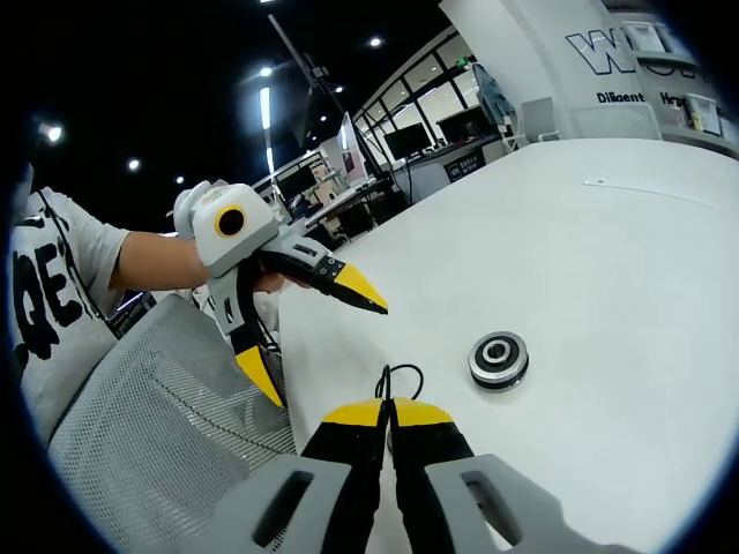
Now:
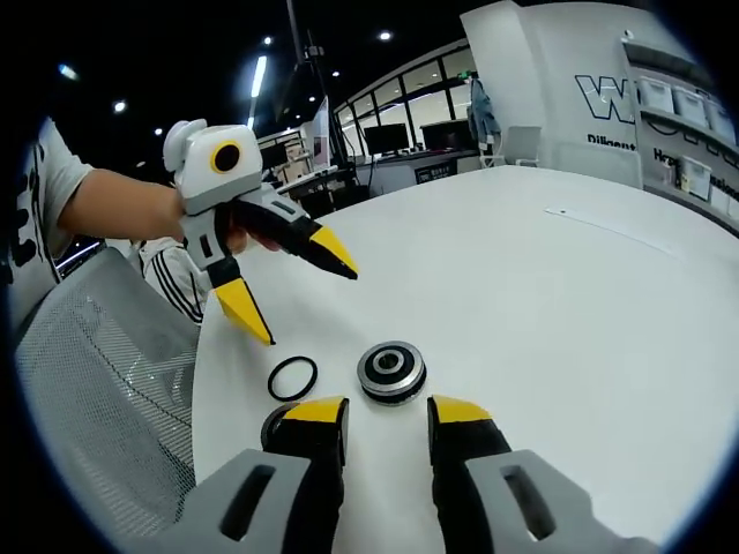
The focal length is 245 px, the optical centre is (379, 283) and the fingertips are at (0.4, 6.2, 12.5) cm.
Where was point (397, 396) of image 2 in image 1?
[505, 382]
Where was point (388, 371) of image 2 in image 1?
[497, 359]
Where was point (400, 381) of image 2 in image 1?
[507, 368]
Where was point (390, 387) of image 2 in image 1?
[499, 374]
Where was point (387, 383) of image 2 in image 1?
[496, 371]
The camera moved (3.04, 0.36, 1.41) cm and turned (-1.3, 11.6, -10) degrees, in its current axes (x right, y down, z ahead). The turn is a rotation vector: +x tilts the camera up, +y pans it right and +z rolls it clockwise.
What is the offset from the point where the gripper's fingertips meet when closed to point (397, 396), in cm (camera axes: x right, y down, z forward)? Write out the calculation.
Same point in image 1: (505, 382)
Lens distortion: too large to triangulate
Depth by eye ≈ 13.2 cm
Right of the camera ≈ 1.0 cm
Down from the camera ≈ 6.6 cm
From the fingertips = (right, down, depth) - fingertips = (1.0, 6.6, 13.2) - (0.4, 6.2, 12.5) = (0.6, 0.4, 0.7) cm
Is that point where the fingertips would close? maybe
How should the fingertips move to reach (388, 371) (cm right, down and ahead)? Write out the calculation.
Same point in image 1: (497, 359)
Lens distortion: too large to triangulate
Depth by eye ≈ 13.8 cm
Right of the camera ≈ 0.5 cm
Down from the camera ≈ 5.2 cm
From the fingertips = (right, down, depth) - fingertips = (0.5, 5.2, 13.8) - (0.4, 6.2, 12.5) = (0.1, -1.0, 1.3) cm
Is that point where the fingertips would close? maybe
